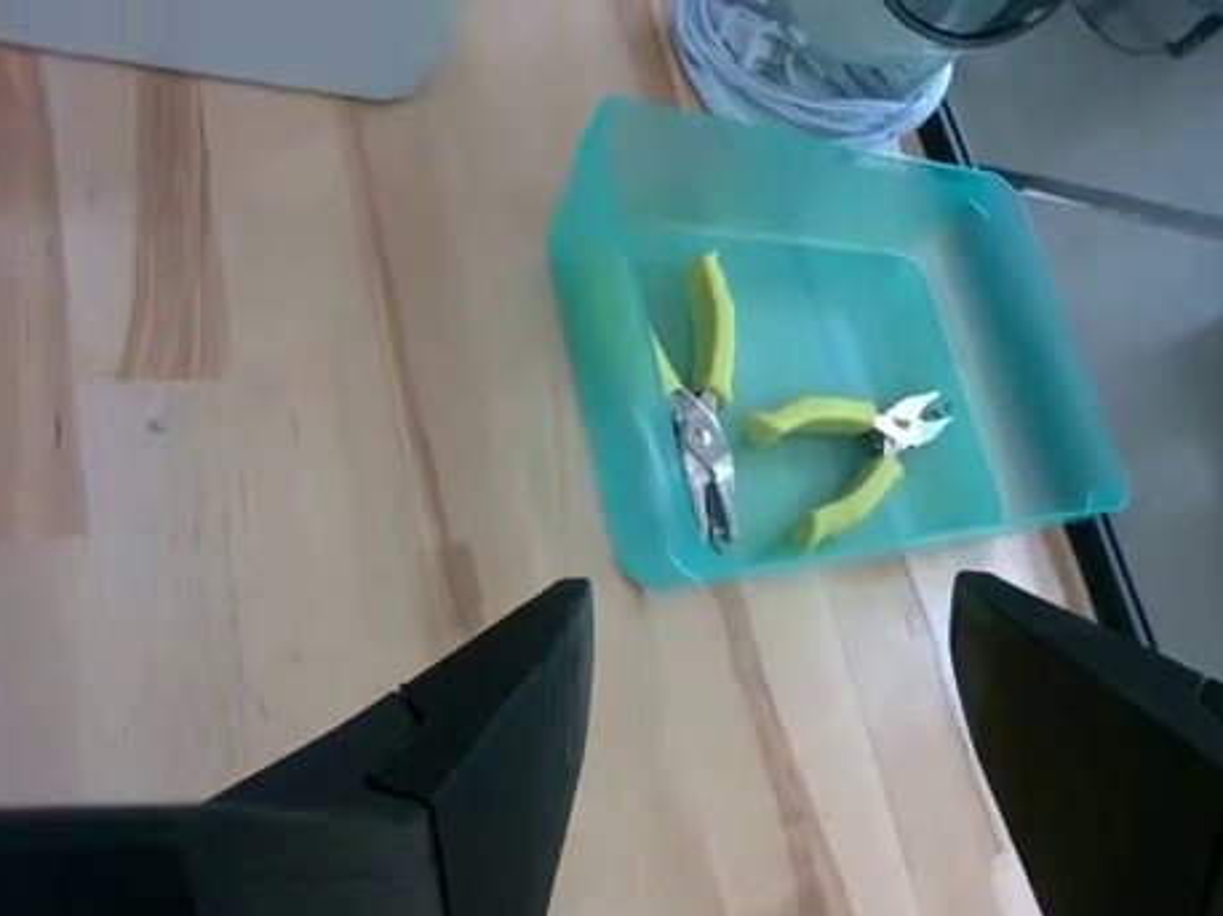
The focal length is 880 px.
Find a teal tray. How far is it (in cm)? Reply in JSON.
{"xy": [1032, 425], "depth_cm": 46.2}
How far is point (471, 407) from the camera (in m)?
0.327
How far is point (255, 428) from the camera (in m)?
0.283
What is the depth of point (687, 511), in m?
0.287
